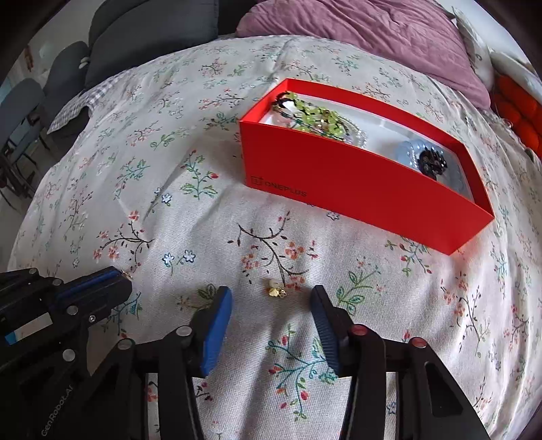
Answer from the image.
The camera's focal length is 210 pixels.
Input: What's the distance from my viewpoint to point (219,133)?
Output: 0.177 m
Input: Which is nearer to us in this shot, point (156,332) or point (229,415)?
Output: point (229,415)
Input: Estimate depth: point (306,245).
Output: 0.130 m
Input: How far away does point (309,286) sit from the point where this was shot?
Output: 0.119 m
Input: ok so point (141,320) and point (110,175), which one is further away from the camera in this shot
Output: point (110,175)
Input: How long would a straight line from point (309,286) to point (229,415) be?
Output: 0.090 m
